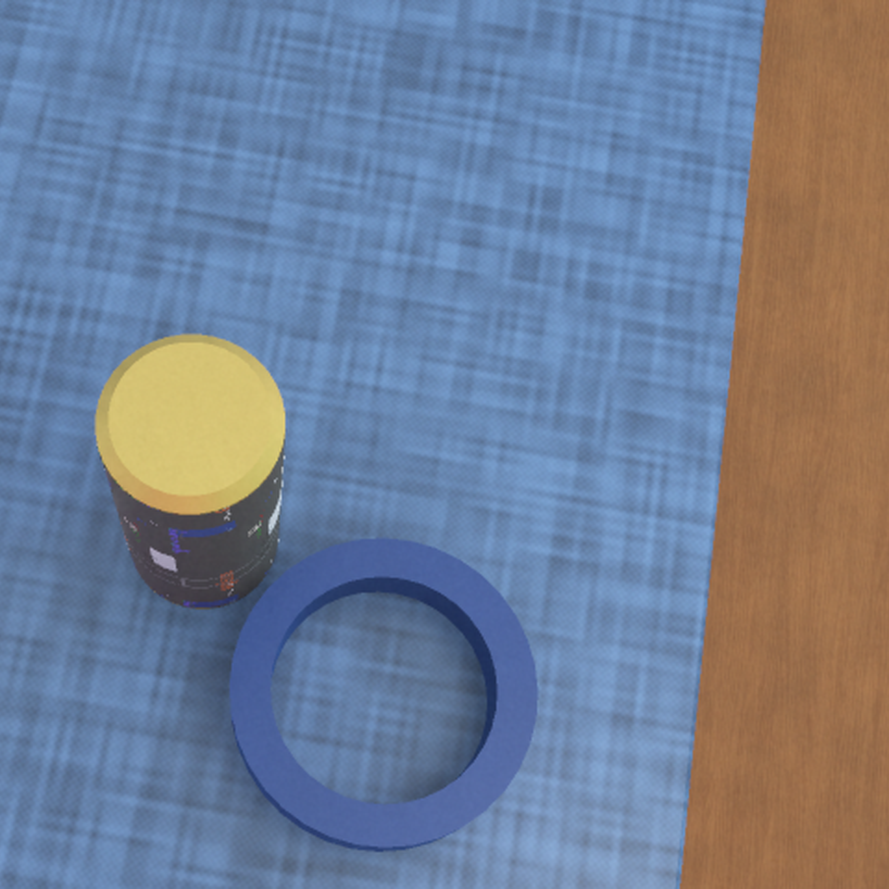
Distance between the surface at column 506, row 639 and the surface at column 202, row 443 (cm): 15.2 centimeters
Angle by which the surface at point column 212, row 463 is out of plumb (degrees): 90°
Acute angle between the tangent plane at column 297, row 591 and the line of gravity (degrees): 90°
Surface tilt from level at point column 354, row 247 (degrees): 0°
